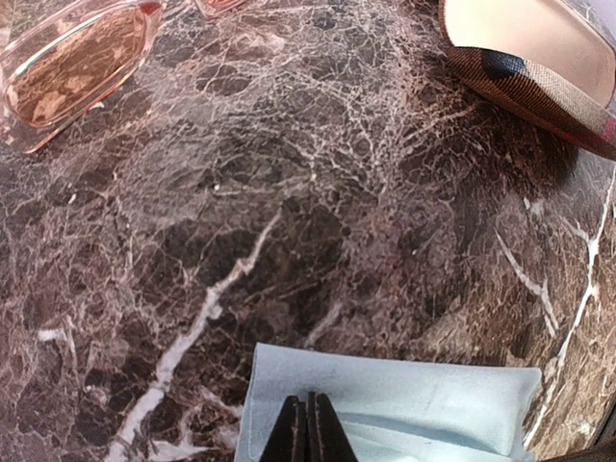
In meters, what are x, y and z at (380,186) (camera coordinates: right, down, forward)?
(0.030, -0.017, 0.118)

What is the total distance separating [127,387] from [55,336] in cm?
3.0

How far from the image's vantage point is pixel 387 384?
0.344 feet

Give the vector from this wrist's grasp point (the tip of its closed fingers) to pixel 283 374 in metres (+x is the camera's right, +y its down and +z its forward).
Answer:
(-0.008, -0.008, 0.006)

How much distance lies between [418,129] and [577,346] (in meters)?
0.156

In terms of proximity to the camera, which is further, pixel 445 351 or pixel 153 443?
pixel 445 351

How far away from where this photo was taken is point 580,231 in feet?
0.488

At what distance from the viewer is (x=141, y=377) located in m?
0.089

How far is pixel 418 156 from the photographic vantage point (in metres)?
0.125

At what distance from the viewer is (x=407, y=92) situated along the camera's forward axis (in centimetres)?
13.0

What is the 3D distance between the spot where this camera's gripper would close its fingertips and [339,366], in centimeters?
1.8

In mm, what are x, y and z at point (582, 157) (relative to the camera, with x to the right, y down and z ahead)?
(192, -51, 163)

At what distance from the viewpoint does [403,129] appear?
0.413 ft

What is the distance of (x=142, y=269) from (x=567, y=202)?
214 millimetres

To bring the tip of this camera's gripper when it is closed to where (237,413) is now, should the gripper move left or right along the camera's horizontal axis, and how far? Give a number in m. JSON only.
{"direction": "left", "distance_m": 0.022}

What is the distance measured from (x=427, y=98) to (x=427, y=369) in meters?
0.113

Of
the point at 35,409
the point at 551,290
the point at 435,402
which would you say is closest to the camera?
the point at 35,409

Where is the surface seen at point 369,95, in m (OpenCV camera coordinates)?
(0.028, -0.055, 0.125)

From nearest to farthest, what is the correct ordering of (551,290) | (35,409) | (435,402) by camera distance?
(35,409)
(435,402)
(551,290)

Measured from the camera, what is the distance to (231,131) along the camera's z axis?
0.109 metres

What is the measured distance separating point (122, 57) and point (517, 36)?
0.194 metres

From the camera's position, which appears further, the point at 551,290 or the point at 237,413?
the point at 551,290

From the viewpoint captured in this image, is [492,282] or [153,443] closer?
[153,443]

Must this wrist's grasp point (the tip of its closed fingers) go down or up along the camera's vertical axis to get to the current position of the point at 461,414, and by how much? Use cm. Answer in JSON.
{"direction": "down", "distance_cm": 2.0}

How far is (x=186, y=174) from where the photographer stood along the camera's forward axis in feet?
0.337

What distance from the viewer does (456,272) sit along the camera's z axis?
0.121 m

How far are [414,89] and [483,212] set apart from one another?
62mm
